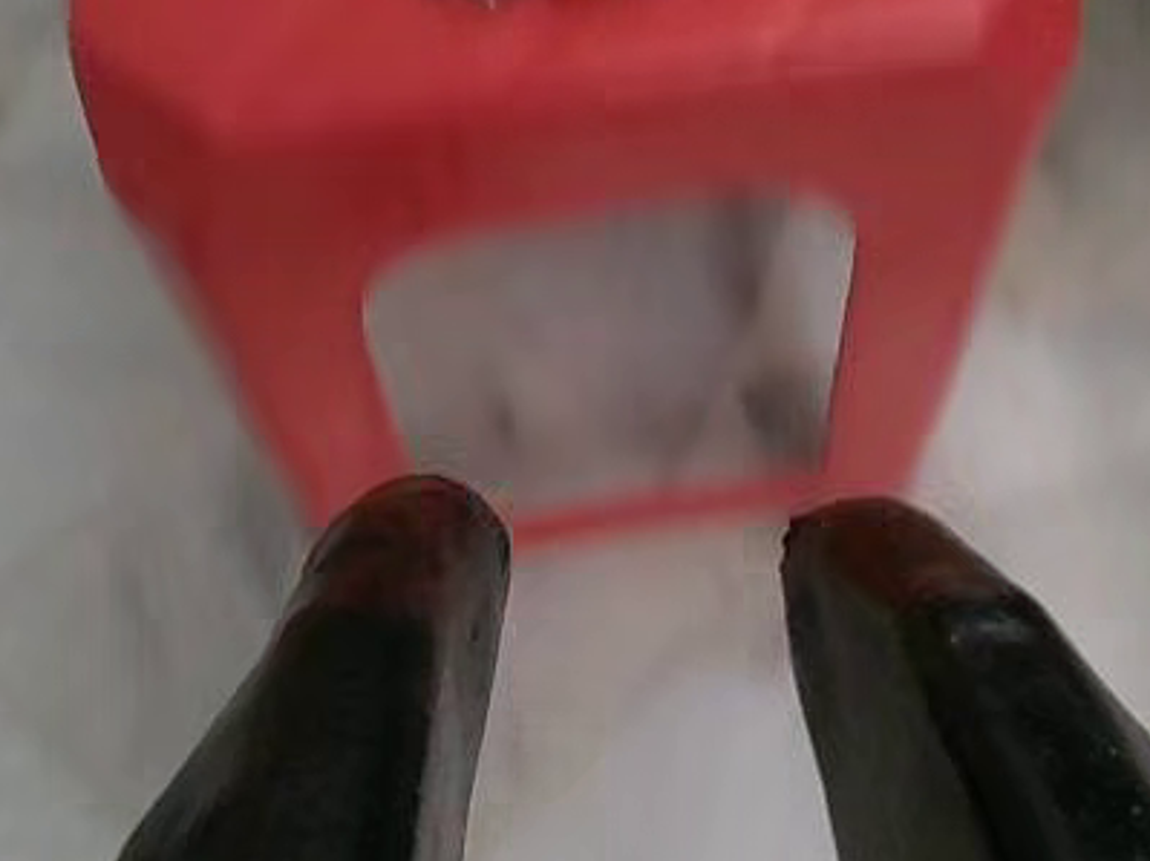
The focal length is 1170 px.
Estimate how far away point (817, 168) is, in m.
0.32
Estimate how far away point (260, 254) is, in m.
0.33
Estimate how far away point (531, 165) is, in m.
0.30
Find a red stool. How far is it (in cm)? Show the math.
Location: (306, 113)
Edge pixels: (105, 164), (1021, 164)
Apparent size = 1021 - 105 = 916 px
True size ≈ 25.4 cm
Depth = focal length * true size / apparent size = 1170 * 25.4 / 916 = 32.4 cm
